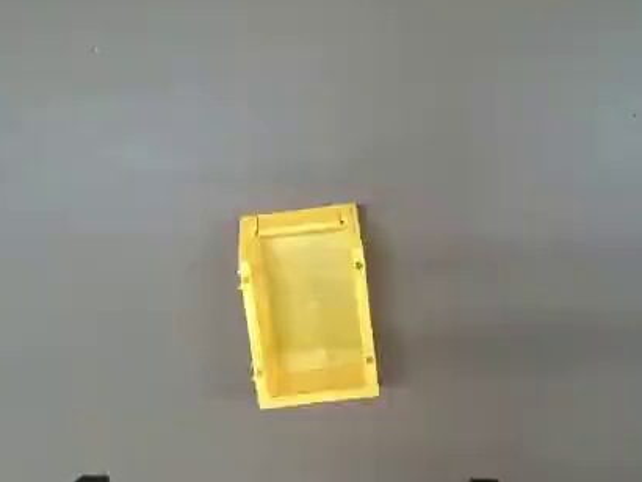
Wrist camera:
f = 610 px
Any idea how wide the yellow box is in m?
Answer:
0.117
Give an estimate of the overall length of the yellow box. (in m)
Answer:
0.186
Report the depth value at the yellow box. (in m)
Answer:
0.632
